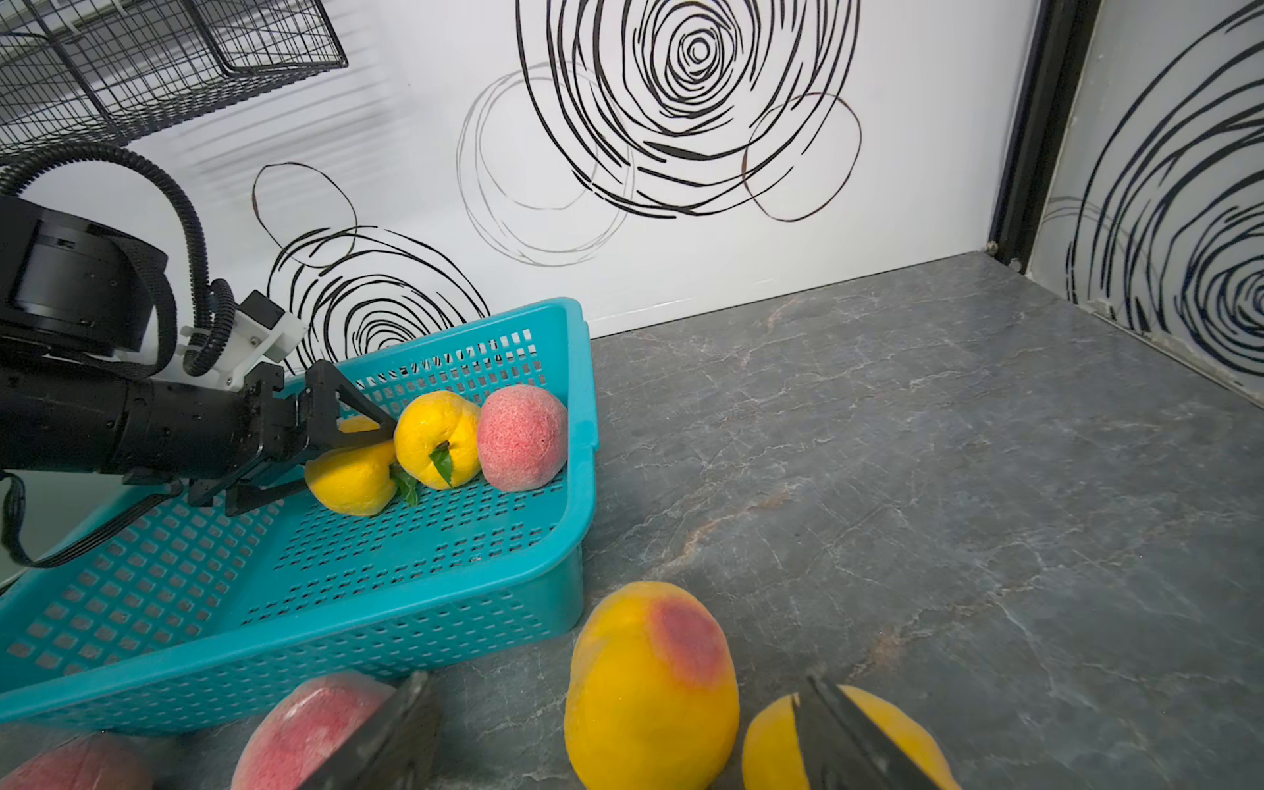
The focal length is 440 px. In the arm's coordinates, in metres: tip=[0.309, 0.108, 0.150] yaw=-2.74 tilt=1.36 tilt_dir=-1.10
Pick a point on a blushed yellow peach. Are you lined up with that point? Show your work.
Blushed yellow peach: pixel (649, 684)
Going straight down, the gripper lands at: (708, 777)
Offset right in the picture ≈ -0.014 m
Offset up in the picture ≈ 0.022 m
Picture right, in the arm's axes = (cos(yaw), sin(yaw)) = (cos(-2.74), sin(-2.74)) = (-0.920, -0.391)
Picture up, in the arm's axes = (-sin(yaw), cos(yaw)) = (0.391, -0.920)
Move = offset right × picture right + offset up × picture up = -0.014 × (-0.920, -0.391) + 0.022 × (0.391, -0.920) = (0.021, -0.015) m
Target = tip + move = (0.309, 0.108) + (0.021, -0.015) = (0.330, 0.093) m
Distance to move = √(0.021² + (-0.015)²) = 0.026 m
Lined up (within 0.02 m)? 0.026 ≥ 0.02, so no
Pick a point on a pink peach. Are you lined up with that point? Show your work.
Pink peach: pixel (521, 438)
Going straight down, the gripper lands at: (708, 777)
Offset right in the picture ≈ -0.109 m
Offset up in the picture ≈ 0.189 m
Picture right, in the arm's axes = (cos(yaw), sin(yaw)) = (cos(-2.74), sin(-2.74)) = (-0.920, -0.391)
Picture up, in the arm's axes = (-sin(yaw), cos(yaw)) = (0.391, -0.920)
Move = offset right × picture right + offset up × picture up = -0.109 × (-0.920, -0.391) + 0.189 × (0.391, -0.920) = (0.174, -0.131) m
Target = tip + move = (0.309, 0.108) + (0.174, -0.131) = (0.483, -0.023) m
Distance to move = √(0.174² + (-0.131)²) = 0.218 m
Lined up (within 0.02 m)? 0.218 ≥ 0.02, so no
